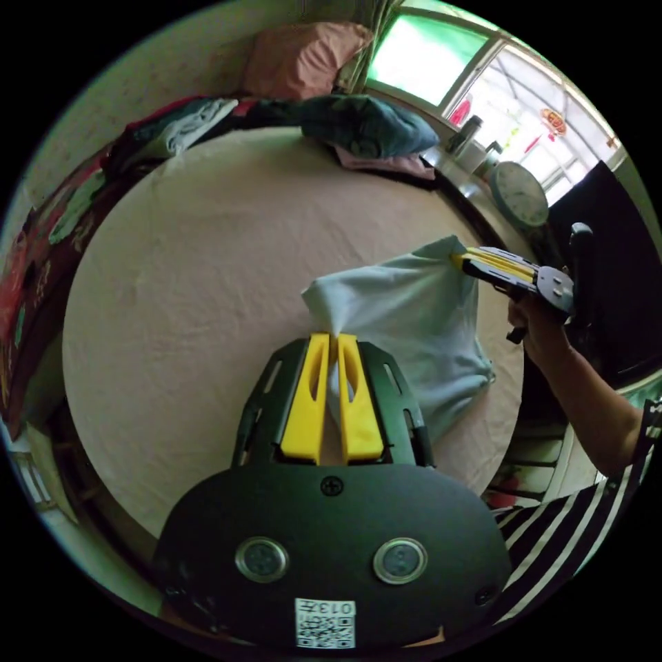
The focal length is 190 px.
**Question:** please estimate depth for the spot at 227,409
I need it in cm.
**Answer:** 19.9

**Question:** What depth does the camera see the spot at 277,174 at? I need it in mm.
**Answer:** 330

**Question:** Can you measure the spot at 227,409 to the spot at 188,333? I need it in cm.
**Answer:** 11.1

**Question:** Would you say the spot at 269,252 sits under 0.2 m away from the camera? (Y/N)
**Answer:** N.

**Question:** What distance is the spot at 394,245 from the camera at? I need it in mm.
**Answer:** 350

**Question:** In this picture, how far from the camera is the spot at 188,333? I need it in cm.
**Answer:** 21.1

